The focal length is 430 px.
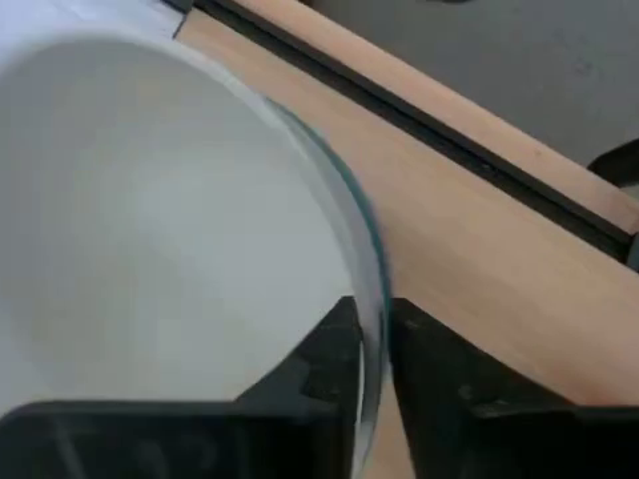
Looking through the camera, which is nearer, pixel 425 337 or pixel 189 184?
pixel 425 337

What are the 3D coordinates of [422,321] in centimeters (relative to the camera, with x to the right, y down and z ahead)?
(2.1, 1.7, 8.7)

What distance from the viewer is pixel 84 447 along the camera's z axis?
0.035 meters

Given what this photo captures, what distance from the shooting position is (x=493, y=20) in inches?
41.56

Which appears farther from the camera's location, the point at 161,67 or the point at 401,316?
the point at 161,67

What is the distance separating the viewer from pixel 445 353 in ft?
0.235

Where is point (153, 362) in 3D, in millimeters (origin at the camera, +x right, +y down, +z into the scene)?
(-64, 47, 167)

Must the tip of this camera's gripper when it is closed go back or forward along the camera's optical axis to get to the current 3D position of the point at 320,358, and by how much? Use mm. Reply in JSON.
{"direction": "back", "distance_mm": 37}

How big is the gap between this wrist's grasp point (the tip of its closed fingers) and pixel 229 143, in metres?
0.072

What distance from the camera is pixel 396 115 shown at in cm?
25.3

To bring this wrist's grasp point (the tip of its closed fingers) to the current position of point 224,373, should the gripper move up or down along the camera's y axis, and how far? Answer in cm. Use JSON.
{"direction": "down", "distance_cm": 3.1}

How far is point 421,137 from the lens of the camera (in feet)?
0.818

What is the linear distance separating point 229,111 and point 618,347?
21.6cm

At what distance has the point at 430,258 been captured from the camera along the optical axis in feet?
0.749

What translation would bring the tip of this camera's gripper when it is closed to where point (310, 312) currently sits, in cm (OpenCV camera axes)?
(-1.7, 0.5, 3.6)

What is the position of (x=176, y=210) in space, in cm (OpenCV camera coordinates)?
(-5.2, -1.0, 15.8)

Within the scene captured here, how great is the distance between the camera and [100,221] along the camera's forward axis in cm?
16.4

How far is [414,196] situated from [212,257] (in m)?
0.120

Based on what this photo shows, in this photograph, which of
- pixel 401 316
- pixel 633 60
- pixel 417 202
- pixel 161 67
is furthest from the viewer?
pixel 633 60

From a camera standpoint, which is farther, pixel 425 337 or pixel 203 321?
pixel 203 321

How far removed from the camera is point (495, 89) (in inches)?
41.15

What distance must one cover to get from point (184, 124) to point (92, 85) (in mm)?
30

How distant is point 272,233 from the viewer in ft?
0.474

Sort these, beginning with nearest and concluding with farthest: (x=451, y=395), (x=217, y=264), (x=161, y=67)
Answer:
1. (x=451, y=395)
2. (x=161, y=67)
3. (x=217, y=264)

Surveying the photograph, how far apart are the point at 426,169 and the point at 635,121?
1.056m

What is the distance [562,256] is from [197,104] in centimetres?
19.0

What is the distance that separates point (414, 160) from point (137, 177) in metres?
0.141
